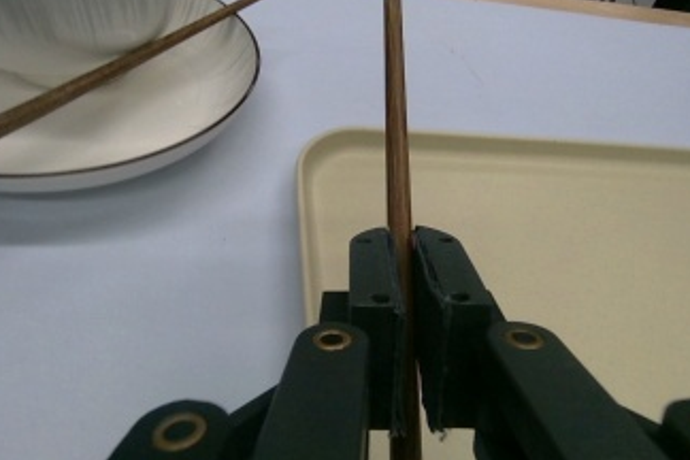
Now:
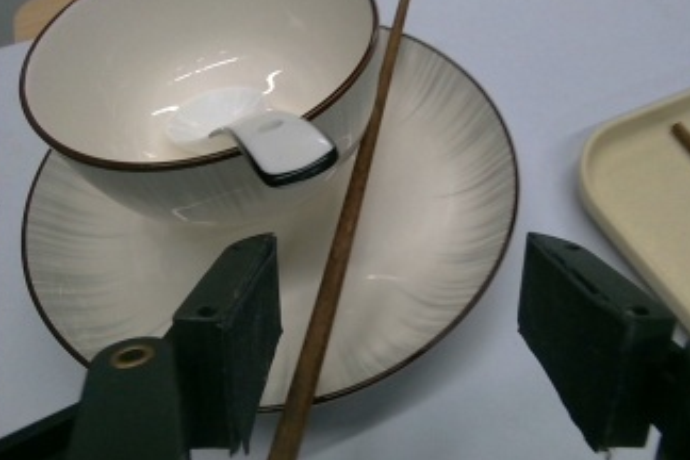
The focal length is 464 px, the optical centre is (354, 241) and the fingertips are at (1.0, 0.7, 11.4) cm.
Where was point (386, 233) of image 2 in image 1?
[129, 132]
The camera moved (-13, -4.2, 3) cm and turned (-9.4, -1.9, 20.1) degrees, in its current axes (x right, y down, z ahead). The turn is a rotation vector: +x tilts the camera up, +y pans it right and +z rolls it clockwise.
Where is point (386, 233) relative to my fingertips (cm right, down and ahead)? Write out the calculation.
Same point in image 1: (129, 132)
Lens distortion: small
With the camera's turn undone = (129, 132) rotated by (9.4, 1.9, -20.1) degrees = (102, 137)
Shift in x = 102 - 386 = -284 px
Pixels from centre = 102 - 354 = -252 px
Depth = (focal length × move right - pixels from centre × move ahead) / shift = (464 × (-13) - (-252) × 3) / (-284) = (-6032 - (-756)) / (-284) = -5276 / (-284) = 18.6 cm
Right of the camera = (x - centre x) × depth / focal length = (386 - 354) × 18.6 / 464 = 1.3 cm
Down from the camera = (y - centre y) × depth / focal length = (233 - 241) × 18.6 / 464 = -0.3 cm
From the fingertips = (right, down, depth) - fingertips = (1.3, -0.3, 18.6) - (1.0, 0.7, 11.4) = (0.3, -1.0, 7.2) cm
If I closed now, would that point be between the fingertips? no
